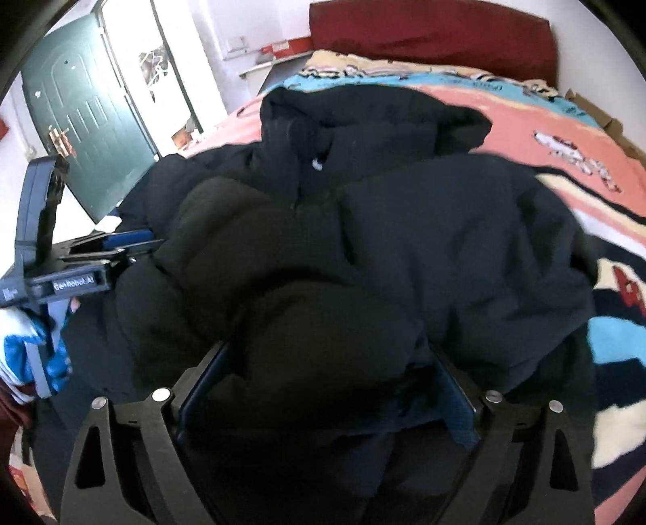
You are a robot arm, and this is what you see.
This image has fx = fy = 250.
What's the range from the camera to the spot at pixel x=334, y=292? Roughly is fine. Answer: 4 inches
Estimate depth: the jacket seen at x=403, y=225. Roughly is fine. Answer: 5 inches
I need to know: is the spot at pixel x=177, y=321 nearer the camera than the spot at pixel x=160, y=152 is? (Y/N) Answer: Y
